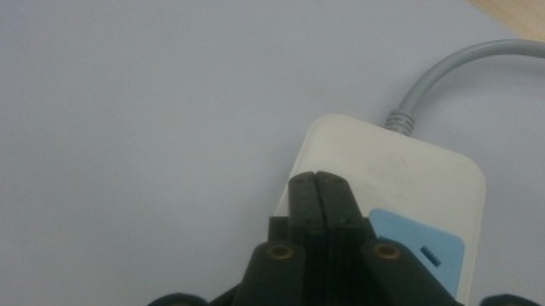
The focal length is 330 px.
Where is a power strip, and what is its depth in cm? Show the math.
Location: (417, 182)
Edges: (318, 120), (477, 240)
Apparent span = √((477 − 318)² + (240 − 120)²) = 199 px
Actual span ≈ 7.2 cm
Distance from the camera = focal length × actual span / apparent span = 330 × 7.2 / 199 = 11.9 cm
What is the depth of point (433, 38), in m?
0.18
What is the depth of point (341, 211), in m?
0.08
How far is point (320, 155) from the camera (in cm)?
12.4
